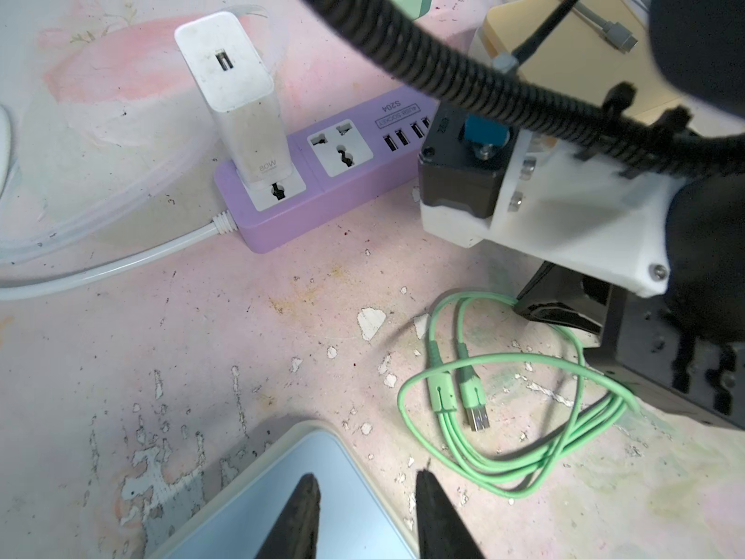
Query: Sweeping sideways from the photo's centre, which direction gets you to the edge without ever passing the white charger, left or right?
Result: Right.
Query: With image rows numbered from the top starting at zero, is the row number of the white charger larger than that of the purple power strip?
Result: No.
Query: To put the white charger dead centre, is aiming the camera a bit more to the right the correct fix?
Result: No.
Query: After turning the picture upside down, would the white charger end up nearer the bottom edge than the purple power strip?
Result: Yes.
